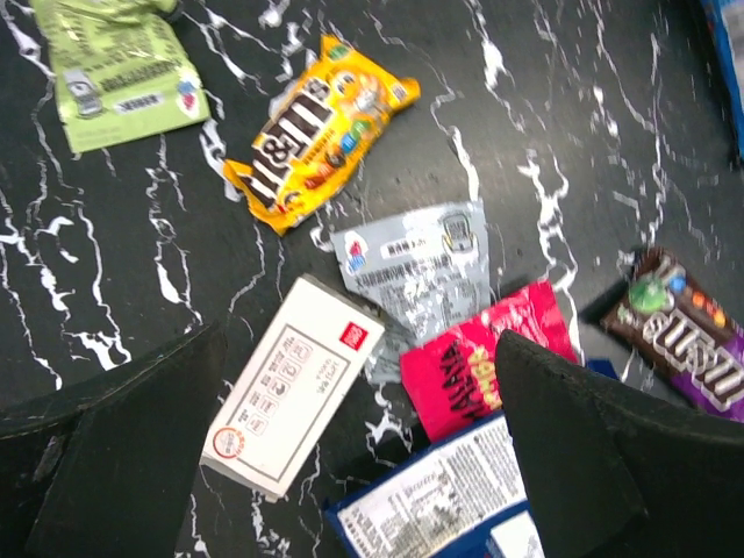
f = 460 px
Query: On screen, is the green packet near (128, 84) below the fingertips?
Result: no
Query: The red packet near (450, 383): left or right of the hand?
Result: right
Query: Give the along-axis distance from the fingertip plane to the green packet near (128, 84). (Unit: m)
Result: 0.177
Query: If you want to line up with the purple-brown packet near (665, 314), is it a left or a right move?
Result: right
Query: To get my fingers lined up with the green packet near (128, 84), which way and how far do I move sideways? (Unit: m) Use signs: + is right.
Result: -0.137
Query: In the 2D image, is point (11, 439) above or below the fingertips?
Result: below
